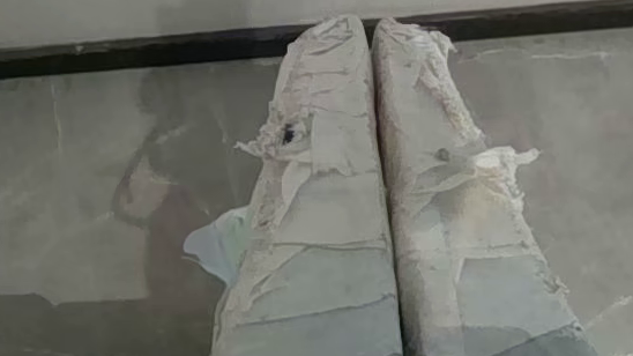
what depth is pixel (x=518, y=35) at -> The depth is 28.2 inches.
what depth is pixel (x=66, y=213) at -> The depth is 27.6 inches.
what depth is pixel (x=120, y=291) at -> The depth is 26.8 inches.
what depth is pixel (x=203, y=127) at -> The depth is 28.1 inches.
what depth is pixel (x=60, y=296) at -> The depth is 26.8 inches.
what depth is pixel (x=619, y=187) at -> The depth is 26.8 inches.
